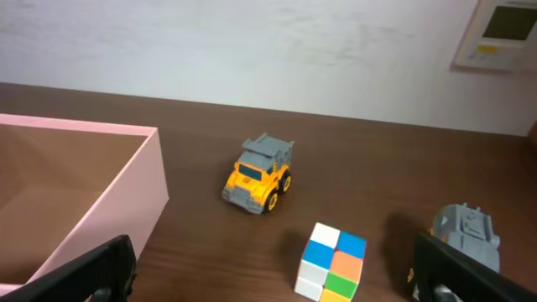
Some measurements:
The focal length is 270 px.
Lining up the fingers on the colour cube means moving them 58 mm right and 113 mm down.
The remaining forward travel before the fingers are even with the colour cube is 107 mm.
